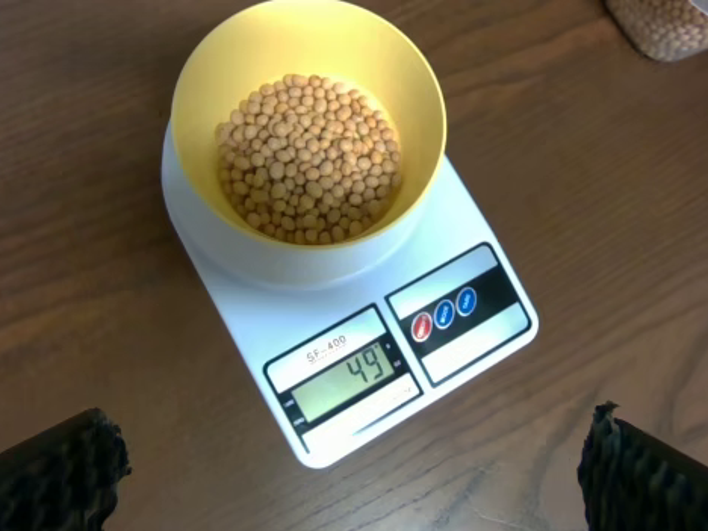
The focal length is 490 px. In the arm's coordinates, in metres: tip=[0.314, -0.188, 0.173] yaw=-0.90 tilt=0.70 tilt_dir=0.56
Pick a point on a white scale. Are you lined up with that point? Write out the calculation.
White scale: at (360, 347)
Where the gripper would land, going straight down: (322, 413)
Offset right in the image ≈ 0.019 m
Offset up in the image ≈ 0.033 m
Image right, in the arm's axes = (cos(yaw), sin(yaw)) = (cos(-0.90), sin(-0.90)) = (0.622, -0.783)
Image up, in the arm's axes = (-sin(yaw), cos(yaw)) = (0.783, 0.622)
Move = offset right × image right + offset up × image up = 0.019 × (0.622, -0.783) + 0.033 × (0.783, 0.622) = (0.038, 0.006) m
Target = tip + move = (0.314, -0.188) + (0.038, 0.006) = (0.352, -0.182) m
Length of the move = √(0.038² + 0.006²) = 0.038 m
Lined up (within 0.02 m)? 0.038 ≥ 0.02, so no
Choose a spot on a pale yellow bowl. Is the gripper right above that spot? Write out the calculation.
Pale yellow bowl: at (289, 37)
Where the gripper would land, going straight down: (322, 413)
Offset right in the image ≈ -0.022 m
Offset up in the image ≈ 0.173 m
Image right, in the arm's axes = (cos(yaw), sin(yaw)) = (cos(-0.90), sin(-0.90)) = (0.622, -0.783)
Image up, in the arm's axes = (-sin(yaw), cos(yaw)) = (0.783, 0.622)
Move = offset right × image right + offset up × image up = -0.022 × (0.622, -0.783) + 0.173 × (0.783, 0.622) = (0.122, 0.125) m
Target = tip + move = (0.314, -0.188) + (0.122, 0.125) = (0.436, -0.063) m
Length of the move = √(0.122² + 0.125²) = 0.175 m
Lined up (within 0.02 m)? 0.175 ≥ 0.02, so no
